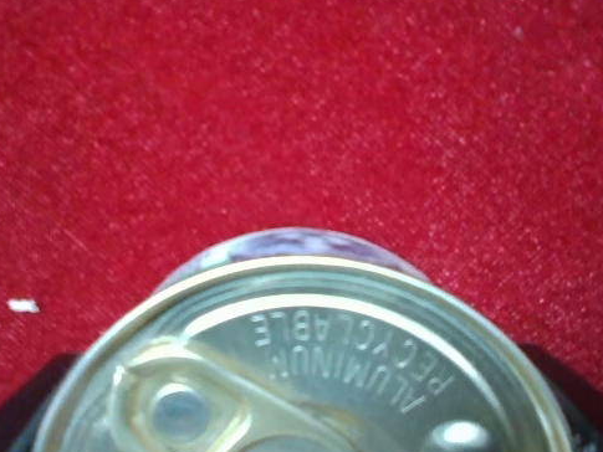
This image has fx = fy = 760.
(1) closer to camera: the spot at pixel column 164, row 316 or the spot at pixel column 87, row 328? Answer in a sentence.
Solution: The spot at pixel column 164, row 316 is the nearer one.
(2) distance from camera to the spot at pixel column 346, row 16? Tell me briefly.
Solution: Depth: 0.119 metres.
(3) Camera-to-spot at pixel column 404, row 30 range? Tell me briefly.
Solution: The depth is 0.119 metres.
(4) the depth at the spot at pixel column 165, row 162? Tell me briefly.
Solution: It's 0.122 metres away.
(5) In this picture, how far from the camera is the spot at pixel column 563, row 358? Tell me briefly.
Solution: About 0.127 metres.
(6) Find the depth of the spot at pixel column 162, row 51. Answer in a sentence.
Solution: The camera is 0.119 metres from the spot at pixel column 162, row 51.
